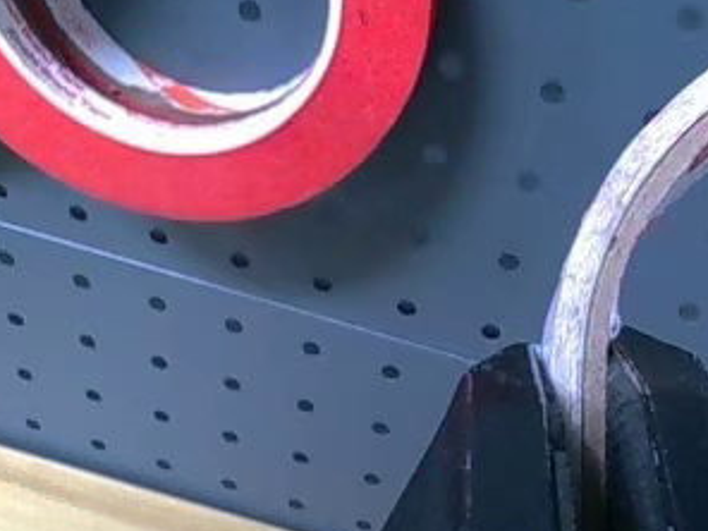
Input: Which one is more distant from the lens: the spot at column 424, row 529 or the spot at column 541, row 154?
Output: Of the spot at column 424, row 529 and the spot at column 541, row 154, the one farther from the camera is the spot at column 541, row 154.
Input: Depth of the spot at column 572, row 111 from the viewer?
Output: The spot at column 572, row 111 has a depth from the camera of 8.8 in.
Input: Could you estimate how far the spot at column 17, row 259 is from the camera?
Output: The distance from the camera to the spot at column 17, row 259 is 12.4 in.
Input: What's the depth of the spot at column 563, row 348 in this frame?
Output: From the viewpoint of this photo, the spot at column 563, row 348 is 3.2 in away.
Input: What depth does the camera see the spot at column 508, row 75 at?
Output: Relative to the camera, the spot at column 508, row 75 sits at a depth of 8.8 in.
